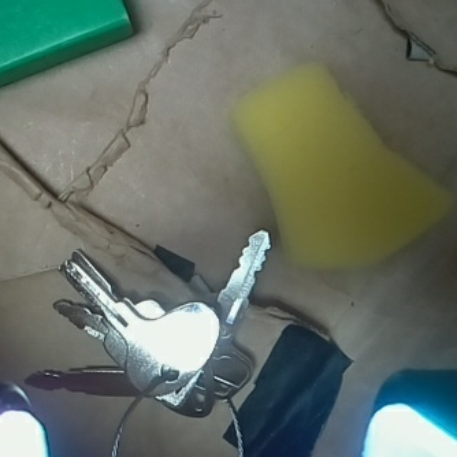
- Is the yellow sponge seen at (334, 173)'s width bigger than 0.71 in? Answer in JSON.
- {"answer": true}
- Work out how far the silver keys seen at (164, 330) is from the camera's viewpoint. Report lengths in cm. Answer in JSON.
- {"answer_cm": 13.4}
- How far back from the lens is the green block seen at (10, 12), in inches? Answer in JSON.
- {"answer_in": 4.6}
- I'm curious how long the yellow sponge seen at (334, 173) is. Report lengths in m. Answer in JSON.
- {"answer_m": 0.055}
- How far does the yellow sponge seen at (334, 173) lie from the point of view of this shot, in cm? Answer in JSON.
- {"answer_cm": 11.2}
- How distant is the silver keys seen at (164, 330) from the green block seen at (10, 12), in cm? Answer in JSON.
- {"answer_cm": 9.7}
